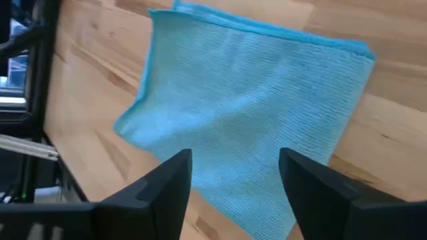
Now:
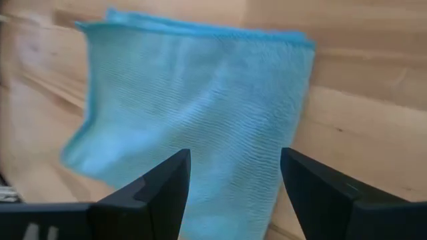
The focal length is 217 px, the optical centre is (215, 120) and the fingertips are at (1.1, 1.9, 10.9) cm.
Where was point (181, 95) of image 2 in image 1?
[236, 86]
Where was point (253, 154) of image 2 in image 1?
[300, 147]
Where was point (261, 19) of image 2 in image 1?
[325, 25]
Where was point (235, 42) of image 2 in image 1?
[299, 44]
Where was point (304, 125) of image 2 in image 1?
[351, 128]
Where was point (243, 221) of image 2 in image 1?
[280, 204]
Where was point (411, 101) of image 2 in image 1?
out of view
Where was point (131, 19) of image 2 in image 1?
[196, 11]
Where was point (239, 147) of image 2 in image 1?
[288, 139]
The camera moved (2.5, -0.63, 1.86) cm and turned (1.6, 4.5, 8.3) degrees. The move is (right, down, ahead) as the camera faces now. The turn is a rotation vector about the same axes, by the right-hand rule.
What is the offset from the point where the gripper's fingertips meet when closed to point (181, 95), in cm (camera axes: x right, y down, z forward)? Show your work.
Same point in image 1: (236, 86)
Lens distortion: small
Corrected for the turn = (236, 86) rotated by (-1.6, -4.5, -8.3) degrees = (214, 91)
Disparity in x = 214 − 181 = 33 px
Pixels from centre = 214 − 215 = -1 px
Depth = (focal length × move right − pixels from centre × move ahead) / disparity = (217 × 2.5 − (-1) × 1.86) / 33 = (542.5 − (-1.86)) / 33 = 544.36 / 33 = 16.5 cm
Right of the camera = (x − centre x) × depth / focal length = (181 − 215) × 16.5 / 217 = -2.6 cm
Down from the camera = (y − centre y) × depth / focal length = (95 − 120) × 16.5 / 217 = -1.9 cm
From the fingertips = (right, down, depth) − fingertips = (-2.6, -1.9, 16.5) − (1.1, 1.9, 10.9) = (-3.7, -3.8, 5.6) cm
Between the fingers? no
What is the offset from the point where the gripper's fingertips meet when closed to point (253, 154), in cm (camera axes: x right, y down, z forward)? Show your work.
Same point in image 1: (300, 147)
Lens distortion: small
Corrected for the turn = (300, 147) rotated by (-1.6, -4.5, -8.3) degrees = (284, 141)
Disparity in x = 284 − 253 = 31 px
Pixels from centre = 284 − 215 = 69 px
Depth = (focal length × move right − pixels from centre × move ahead) / disparity = (217 × 2.5 − 69 × 1.86) / 31 = (542.5 − 128.34) / 31 = 414.16 / 31 = 13.4 cm
Right of the camera = (x − centre x) × depth / focal length = (253 − 215) × 13.4 / 217 = 2.3 cm
Down from the camera = (y − centre y) × depth / focal length = (154 − 120) × 13.4 / 217 = 2.1 cm
From the fingertips = (right, down, depth) − fingertips = (2.3, 2.1, 13.4) − (1.1, 1.9, 10.9) = (1.2, 0.2, 2.5) cm
Between the fingers? no
